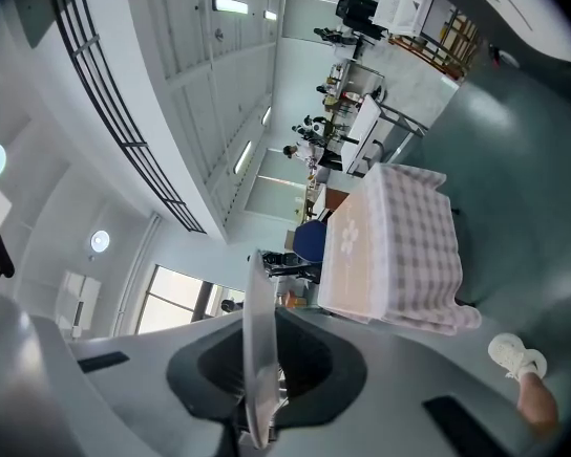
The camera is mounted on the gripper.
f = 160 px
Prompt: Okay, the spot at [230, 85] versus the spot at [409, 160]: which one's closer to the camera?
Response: The spot at [409, 160].

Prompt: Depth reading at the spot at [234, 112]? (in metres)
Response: 3.06 meters.

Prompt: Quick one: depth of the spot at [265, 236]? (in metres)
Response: 4.51 meters.

